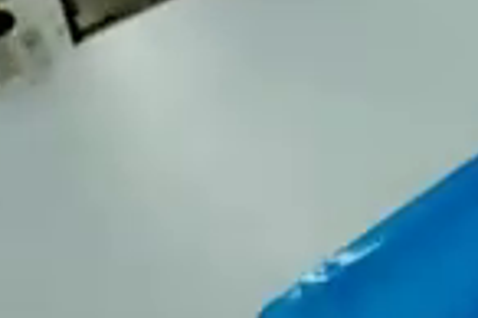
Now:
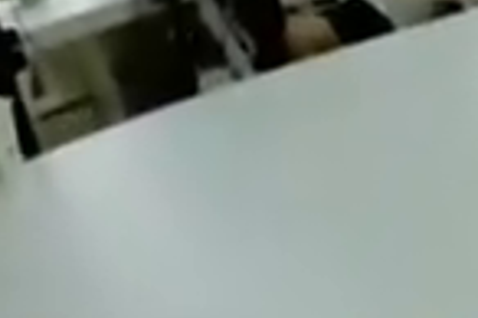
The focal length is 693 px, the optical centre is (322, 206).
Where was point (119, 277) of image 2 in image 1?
[190, 131]
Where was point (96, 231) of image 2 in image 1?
[159, 94]
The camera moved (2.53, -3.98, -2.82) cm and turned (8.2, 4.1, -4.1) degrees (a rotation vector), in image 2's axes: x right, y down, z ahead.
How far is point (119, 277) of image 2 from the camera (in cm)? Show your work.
Same point in image 1: (190, 131)
Lens distortion: too large to triangulate
Depth by eye ≈ 44.5 cm
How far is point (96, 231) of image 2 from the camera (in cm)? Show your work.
Same point in image 1: (159, 94)
Lens distortion: too large to triangulate
Depth by eye ≈ 51.4 cm
